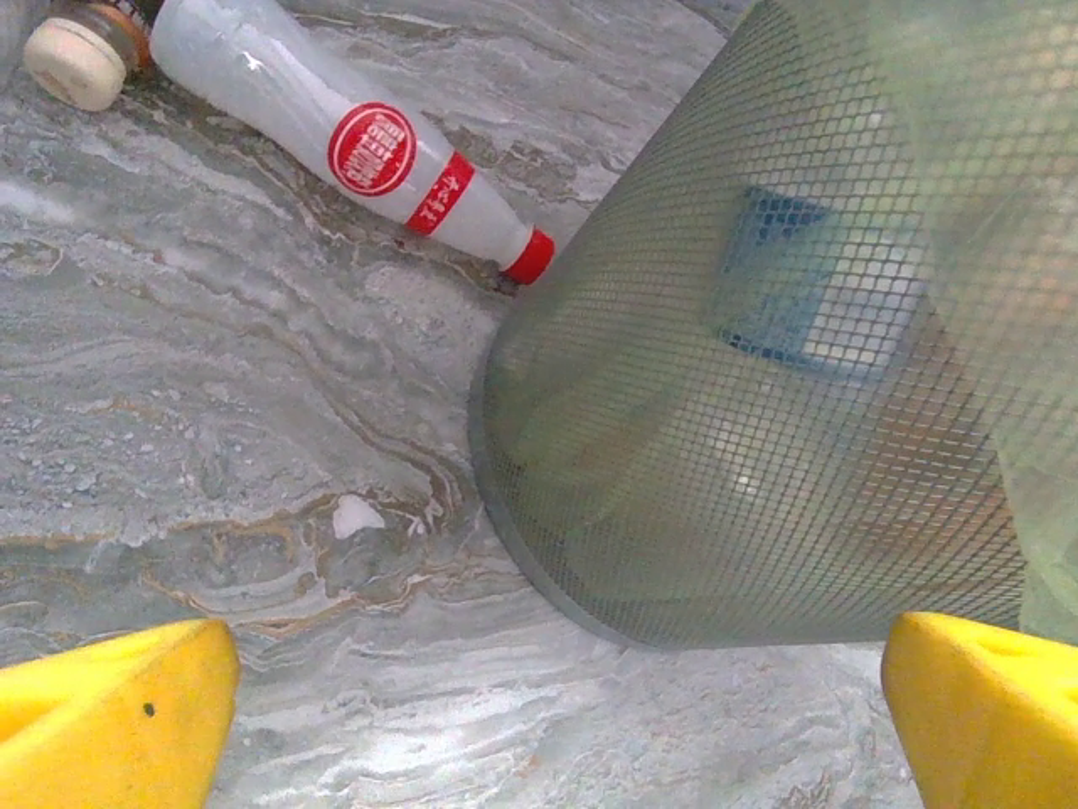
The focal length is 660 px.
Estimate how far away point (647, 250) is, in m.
0.217
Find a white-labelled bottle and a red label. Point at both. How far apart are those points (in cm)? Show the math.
White-labelled bottle: at (241, 54), depth ≈ 28.6 cm
Red label: at (373, 144), depth ≈ 30.4 cm
Difference in the image plane ≈ 6.2 cm
Depth difference = 30.4 - 28.6 = 1.8 cm
Straight-line distance = √(difference in the image plane² + depth difference²) = √(6.2² + 1.8²) = 6.5 cm
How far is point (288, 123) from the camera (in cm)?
30.0
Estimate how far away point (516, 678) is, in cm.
28.7
